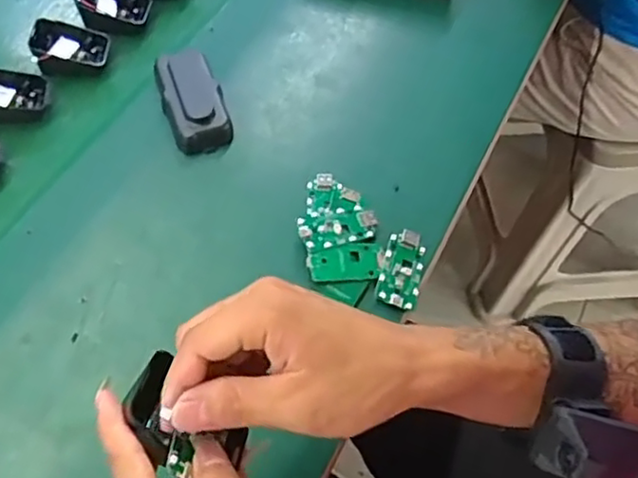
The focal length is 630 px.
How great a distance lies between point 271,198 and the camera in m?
0.530

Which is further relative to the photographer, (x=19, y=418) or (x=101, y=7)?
(x=101, y=7)

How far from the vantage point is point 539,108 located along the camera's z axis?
34.68 inches

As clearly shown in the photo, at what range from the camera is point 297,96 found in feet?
1.903

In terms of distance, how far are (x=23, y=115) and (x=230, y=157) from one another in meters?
0.192

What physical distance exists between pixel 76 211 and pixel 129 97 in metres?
0.134

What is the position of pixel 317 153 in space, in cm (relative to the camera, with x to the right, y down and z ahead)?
(-0.4, -7.7, 54.8)

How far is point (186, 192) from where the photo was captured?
1.720 ft

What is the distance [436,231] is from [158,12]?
0.356m

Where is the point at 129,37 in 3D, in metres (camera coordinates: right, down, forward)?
(-0.188, -0.199, 0.588)

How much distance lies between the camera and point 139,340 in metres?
0.450

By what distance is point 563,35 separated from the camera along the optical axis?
835 millimetres

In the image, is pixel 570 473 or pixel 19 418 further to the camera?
pixel 19 418

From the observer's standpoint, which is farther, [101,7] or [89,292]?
[101,7]

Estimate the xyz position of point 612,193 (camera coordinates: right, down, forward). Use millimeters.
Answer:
(424, -73, 967)

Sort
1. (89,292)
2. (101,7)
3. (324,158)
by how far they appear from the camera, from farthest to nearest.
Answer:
(101,7), (324,158), (89,292)

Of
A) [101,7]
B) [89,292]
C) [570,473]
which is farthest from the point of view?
[101,7]

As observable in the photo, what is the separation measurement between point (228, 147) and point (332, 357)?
0.966 ft

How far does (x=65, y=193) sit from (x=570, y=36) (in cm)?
67.0

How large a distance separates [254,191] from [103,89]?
181 millimetres

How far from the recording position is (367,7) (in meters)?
0.658

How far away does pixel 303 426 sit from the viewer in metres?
0.291

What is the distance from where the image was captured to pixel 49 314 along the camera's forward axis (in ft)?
1.470
